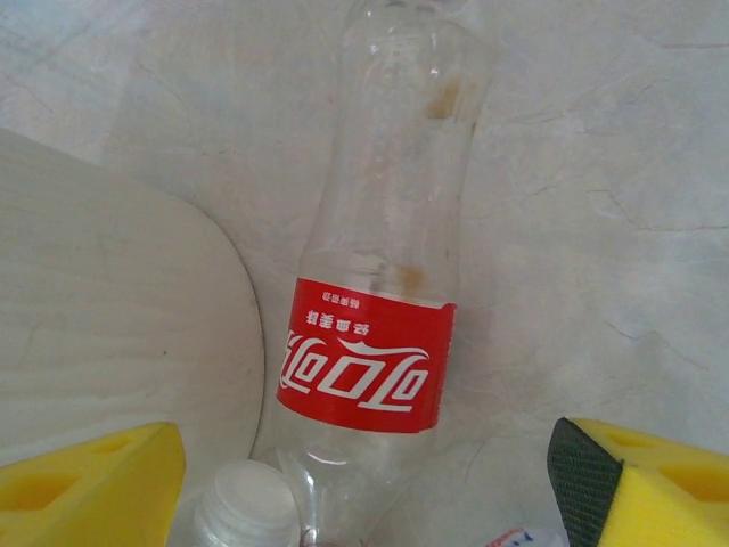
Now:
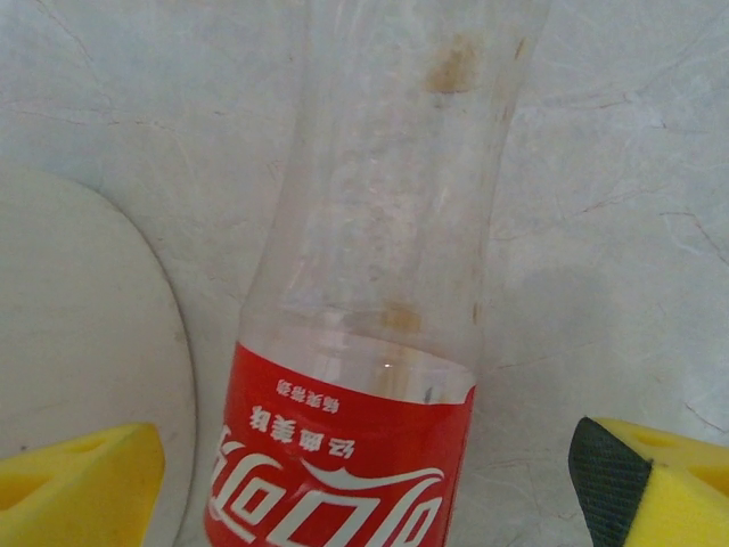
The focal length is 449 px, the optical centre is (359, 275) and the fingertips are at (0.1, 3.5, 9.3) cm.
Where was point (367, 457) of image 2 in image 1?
[376, 335]
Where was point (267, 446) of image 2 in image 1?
[316, 332]
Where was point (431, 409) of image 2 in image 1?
[418, 309]
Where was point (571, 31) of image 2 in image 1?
[523, 71]
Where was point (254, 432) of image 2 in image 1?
[309, 326]
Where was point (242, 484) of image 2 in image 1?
[301, 359]
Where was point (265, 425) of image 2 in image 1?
[315, 320]
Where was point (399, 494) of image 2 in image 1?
[397, 360]
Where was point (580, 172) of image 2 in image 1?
[532, 167]
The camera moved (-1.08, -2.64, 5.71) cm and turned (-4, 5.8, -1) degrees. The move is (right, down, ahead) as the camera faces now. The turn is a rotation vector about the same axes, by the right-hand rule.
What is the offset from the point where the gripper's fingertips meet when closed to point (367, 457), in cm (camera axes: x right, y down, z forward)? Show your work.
Match in image 1: (376, 335)
Lens distortion: small
Corrected for the turn = (376, 335) rotated by (4, -5.8, 1) degrees = (330, 303)
Parallax in y = 303 - 457 = -154 px
Pixels from centre = 303 - 275 = 28 px
Depth = (focal length * move down - pixels from centre * move ahead) / parallax = (449 * (-2.64) - 28 * 5.71) / (-154) = (-1185.36 - 159.88) / (-154) = -1345.24 / (-154) = 8.7 cm
Right of the camera = (x - centre x) * depth / focal length = (367 - 359) * 8.7 / 449 = 0.2 cm
Down from the camera = (y - centre y) * depth / focal length = (457 - 275) * 8.7 / 449 = 3.5 cm
From the fingertips = (right, down, depth) - fingertips = (0.2, 3.5, 8.7) - (0.1, 3.5, 9.3) = (0.1, 0.0, -0.6) cm
Between the fingers? yes
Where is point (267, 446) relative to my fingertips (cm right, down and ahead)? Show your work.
Match in image 1: (316, 332)
Lens distortion: small
Corrected for the turn = (316, 332) rotated by (4, -5.8, 1) degrees = (269, 300)
Parallax in y = 300 - 446 = -146 px
Pixels from centre = 300 - 275 = 25 px
Depth = (focal length * move down - pixels from centre * move ahead) / parallax = (449 * (-2.64) - 25 * 5.71) / (-146) = (-1185.36 - 142.75) / (-146) = -1328.11 / (-146) = 9.1 cm
Right of the camera = (x - centre x) * depth / focal length = (267 - 359) * 9.1 / 449 = -1.9 cm
Down from the camera = (y - centre y) * depth / focal length = (446 - 275) * 9.1 / 449 = 3.5 cm
From the fingertips = (right, down, depth) - fingertips = (-1.9, 3.5, 9.1) - (0.1, 3.5, 9.3) = (-2.0, 0.0, -0.2) cm
Between the fingers? maybe
